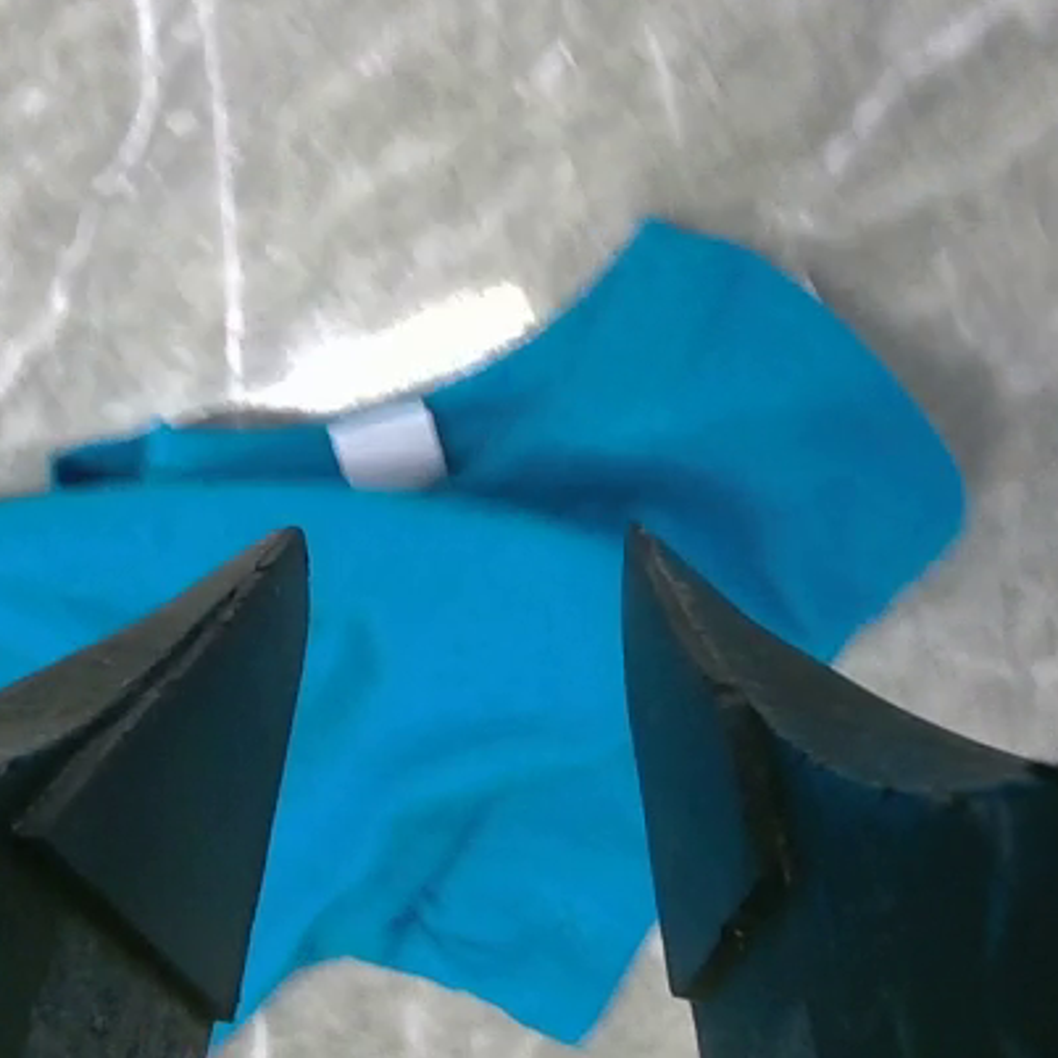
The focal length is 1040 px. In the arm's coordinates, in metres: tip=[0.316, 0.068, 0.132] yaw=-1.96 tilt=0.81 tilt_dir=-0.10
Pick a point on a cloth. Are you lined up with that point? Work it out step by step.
Cloth: at (461, 835)
Where the gripper would land if lowered vertically: (607, 462)
Offset right in the image: about -0.043 m
Offset up in the image: about -0.109 m
Image right, in the arm's axes = (cos(yaw), sin(yaw)) = (cos(-1.96), sin(-1.96)) = (-0.379, -0.925)
Image up, in the arm's axes = (-sin(yaw), cos(yaw)) = (0.925, -0.379)
Move = offset right * image right + offset up * image up = -0.043 * (-0.379, -0.925) + (-0.109) * (0.925, -0.379) = (-0.085, 0.081) m
Target = tip + move = (0.316, 0.068) + (-0.085, 0.081) = (0.231, 0.149) m
Distance to move = sqrt((-0.085)^2 + 0.081^2) = 0.117 m
Lined up (within 0.02 m)? 0.117 >= 0.02, so no
